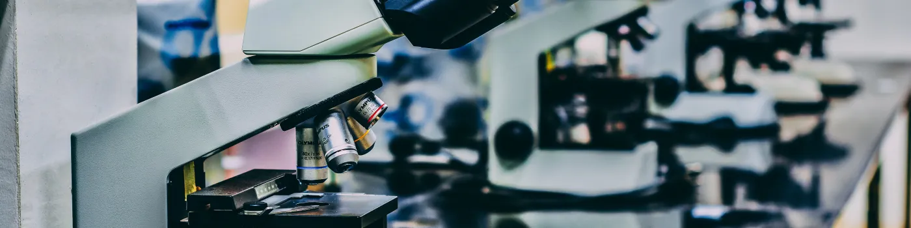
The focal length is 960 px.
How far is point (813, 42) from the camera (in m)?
0.99
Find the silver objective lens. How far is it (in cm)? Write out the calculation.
Location: (337, 141)
Edge pixels: (328, 112), (346, 171)
Apparent size = √((346 − 328)² + (171 − 112)²) = 62 px
Physical size ≈ 4.8 cm
Depth = focal length × physical size / apparent size = 960 × 4.8 / 62 = 74.3 cm
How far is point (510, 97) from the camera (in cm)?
103.6
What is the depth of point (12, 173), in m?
0.87
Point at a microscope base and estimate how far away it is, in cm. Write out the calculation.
Location: (580, 171)
Edge pixels: (487, 173), (658, 168)
Apparent size = √((658 − 487)² + (173 − 168)²) = 171 px
Physical size ≈ 18.4 cm
Depth = focal length × physical size / apparent size = 960 × 18.4 / 171 = 103.3 cm
